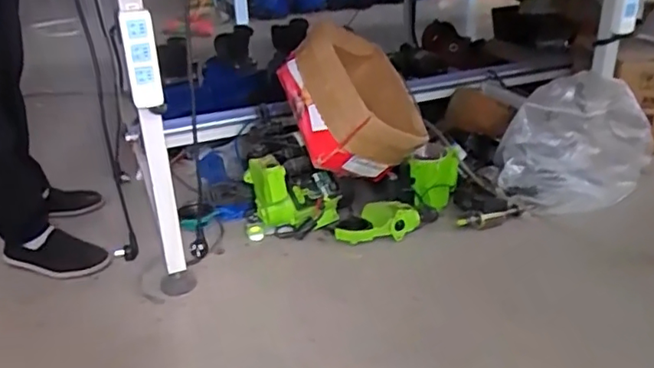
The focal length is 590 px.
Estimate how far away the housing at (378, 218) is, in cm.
151.1
